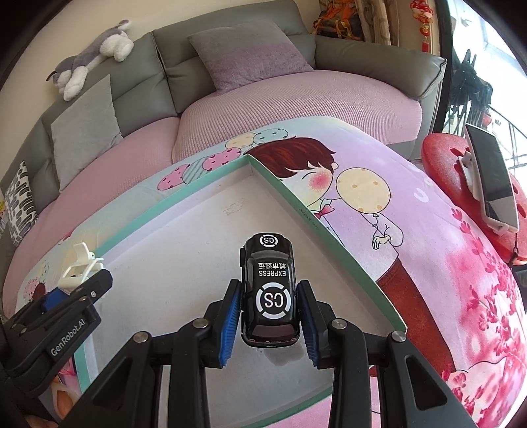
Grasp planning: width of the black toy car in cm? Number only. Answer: 2.9
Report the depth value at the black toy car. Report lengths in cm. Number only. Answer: 9.3
